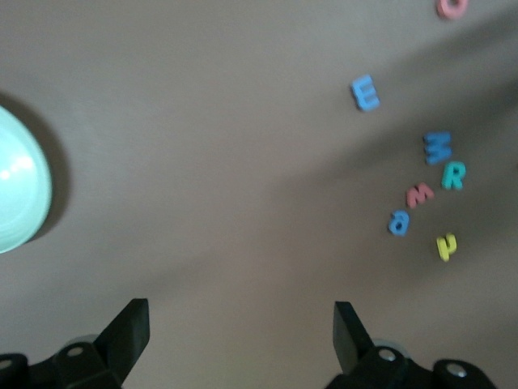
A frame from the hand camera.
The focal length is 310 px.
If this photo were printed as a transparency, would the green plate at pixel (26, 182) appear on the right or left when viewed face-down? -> right
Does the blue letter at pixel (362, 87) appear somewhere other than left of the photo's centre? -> yes
